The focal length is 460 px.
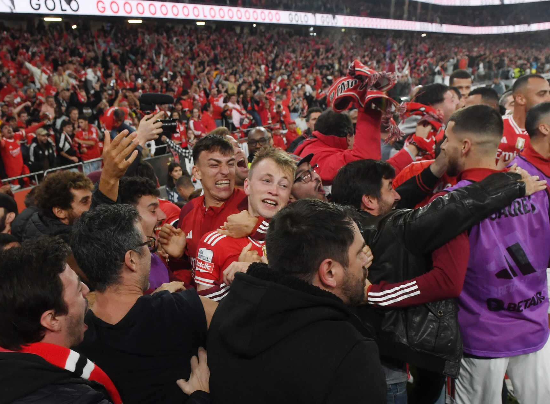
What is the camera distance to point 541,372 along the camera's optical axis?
7.11 ft

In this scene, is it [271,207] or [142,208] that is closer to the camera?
[271,207]

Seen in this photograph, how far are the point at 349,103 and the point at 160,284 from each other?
1.64m

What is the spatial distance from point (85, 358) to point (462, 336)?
1.70 metres

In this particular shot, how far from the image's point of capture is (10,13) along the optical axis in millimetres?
12015

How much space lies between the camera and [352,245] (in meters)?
1.40

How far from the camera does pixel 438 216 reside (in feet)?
6.03

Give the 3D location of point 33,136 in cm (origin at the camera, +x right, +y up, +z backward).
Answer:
(-407, 110, -778)

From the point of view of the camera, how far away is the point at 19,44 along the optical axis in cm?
1290

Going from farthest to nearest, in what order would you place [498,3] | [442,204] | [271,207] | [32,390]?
[498,3] > [271,207] > [442,204] > [32,390]

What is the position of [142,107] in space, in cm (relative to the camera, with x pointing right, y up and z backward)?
(-95, 68, -332)

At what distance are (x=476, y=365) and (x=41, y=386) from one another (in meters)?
1.88

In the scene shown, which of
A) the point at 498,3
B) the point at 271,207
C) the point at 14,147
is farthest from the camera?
the point at 498,3

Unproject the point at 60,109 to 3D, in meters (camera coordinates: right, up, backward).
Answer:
(-4.42, 1.90, -9.55)

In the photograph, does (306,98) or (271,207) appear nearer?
(271,207)

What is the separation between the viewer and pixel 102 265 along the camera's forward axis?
1.65m

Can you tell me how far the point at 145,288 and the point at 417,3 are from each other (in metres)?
40.2

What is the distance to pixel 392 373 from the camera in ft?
6.57

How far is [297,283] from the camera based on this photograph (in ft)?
4.26

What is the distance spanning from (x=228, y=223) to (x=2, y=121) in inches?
311

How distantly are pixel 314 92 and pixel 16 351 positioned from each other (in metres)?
19.1

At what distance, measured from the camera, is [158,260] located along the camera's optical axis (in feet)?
8.47

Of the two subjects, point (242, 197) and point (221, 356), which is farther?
point (242, 197)
